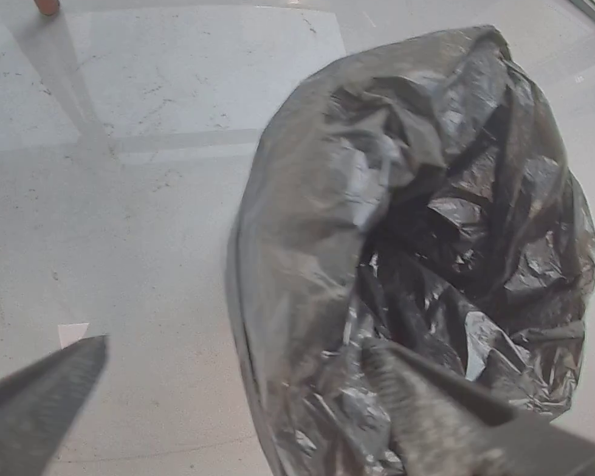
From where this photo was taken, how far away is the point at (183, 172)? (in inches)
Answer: 12.1
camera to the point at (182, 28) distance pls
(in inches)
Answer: 11.8
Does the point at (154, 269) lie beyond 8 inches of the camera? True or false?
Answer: True.
